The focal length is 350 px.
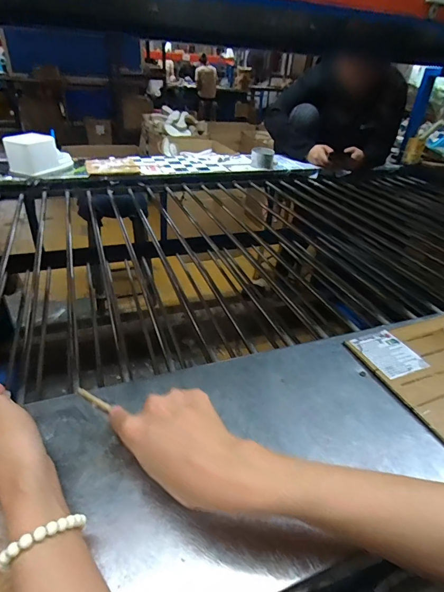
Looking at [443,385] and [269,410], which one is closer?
[269,410]

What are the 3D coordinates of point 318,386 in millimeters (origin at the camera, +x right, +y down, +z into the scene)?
(117, 110, 425)

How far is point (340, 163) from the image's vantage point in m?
1.378

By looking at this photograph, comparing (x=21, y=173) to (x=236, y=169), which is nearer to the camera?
(x=21, y=173)

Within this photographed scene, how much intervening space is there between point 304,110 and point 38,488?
1.652m

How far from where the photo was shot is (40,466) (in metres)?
0.257

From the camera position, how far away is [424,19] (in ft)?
1.083

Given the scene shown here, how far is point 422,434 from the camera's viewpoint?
379mm

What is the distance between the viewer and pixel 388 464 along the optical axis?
0.347 meters

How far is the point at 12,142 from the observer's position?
1044 mm

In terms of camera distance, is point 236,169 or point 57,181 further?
point 236,169

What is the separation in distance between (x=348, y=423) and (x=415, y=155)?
1.611 meters

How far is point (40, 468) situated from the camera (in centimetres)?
25.6

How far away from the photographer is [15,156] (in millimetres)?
1072

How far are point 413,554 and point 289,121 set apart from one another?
159.0 cm

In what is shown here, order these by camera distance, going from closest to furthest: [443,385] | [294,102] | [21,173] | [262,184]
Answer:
[443,385] → [21,173] → [262,184] → [294,102]

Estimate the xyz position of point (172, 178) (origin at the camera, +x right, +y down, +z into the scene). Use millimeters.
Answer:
(-173, -413, 1226)

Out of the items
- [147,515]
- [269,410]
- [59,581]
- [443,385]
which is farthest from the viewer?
[443,385]

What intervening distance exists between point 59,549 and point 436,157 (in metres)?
1.953

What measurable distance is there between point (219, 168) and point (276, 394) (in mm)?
1108

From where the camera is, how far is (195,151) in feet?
8.704

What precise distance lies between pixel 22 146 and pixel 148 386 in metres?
0.973

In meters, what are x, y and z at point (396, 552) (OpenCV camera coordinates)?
(0.116, 0.171, 0.233)
